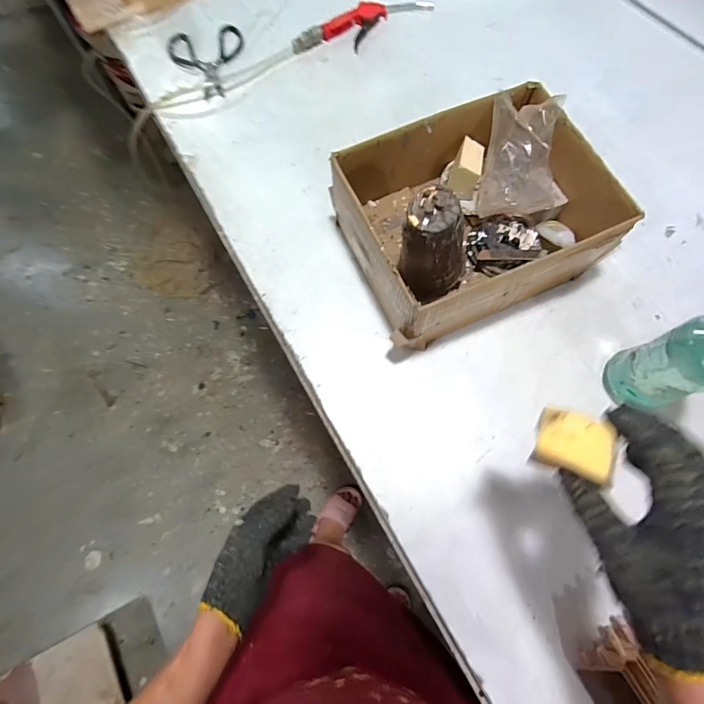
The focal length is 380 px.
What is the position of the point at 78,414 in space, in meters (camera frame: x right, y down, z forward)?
(-0.990, 0.226, 1.392)

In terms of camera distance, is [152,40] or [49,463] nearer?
[152,40]

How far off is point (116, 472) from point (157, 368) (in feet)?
1.26

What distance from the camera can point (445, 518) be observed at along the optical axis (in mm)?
476

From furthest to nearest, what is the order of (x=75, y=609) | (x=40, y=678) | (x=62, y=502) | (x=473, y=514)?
(x=62, y=502), (x=75, y=609), (x=40, y=678), (x=473, y=514)

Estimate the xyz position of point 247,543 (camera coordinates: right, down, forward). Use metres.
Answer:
(-0.114, 0.208, 0.418)

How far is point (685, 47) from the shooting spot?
28.21 inches

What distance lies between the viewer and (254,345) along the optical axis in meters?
1.46

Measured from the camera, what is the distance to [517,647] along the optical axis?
0.43m

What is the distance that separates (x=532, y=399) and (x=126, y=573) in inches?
53.60

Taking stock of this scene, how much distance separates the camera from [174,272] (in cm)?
153.5

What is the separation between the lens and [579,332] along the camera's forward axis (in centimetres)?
55.5

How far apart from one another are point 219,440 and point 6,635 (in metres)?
0.81

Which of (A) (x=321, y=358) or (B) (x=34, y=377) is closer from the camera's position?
(A) (x=321, y=358)

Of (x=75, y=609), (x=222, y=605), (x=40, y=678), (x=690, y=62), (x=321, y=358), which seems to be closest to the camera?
(x=222, y=605)

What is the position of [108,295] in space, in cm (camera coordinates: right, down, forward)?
(-96.8, -22.3, 152.5)

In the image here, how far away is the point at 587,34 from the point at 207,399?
4.635 feet

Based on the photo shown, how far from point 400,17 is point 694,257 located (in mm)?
696

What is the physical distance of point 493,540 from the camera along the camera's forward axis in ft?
1.54

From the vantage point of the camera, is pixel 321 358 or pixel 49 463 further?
pixel 49 463

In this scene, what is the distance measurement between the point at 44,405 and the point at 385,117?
1.50 metres

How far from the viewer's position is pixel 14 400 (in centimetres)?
137.2

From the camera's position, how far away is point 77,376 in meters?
1.42
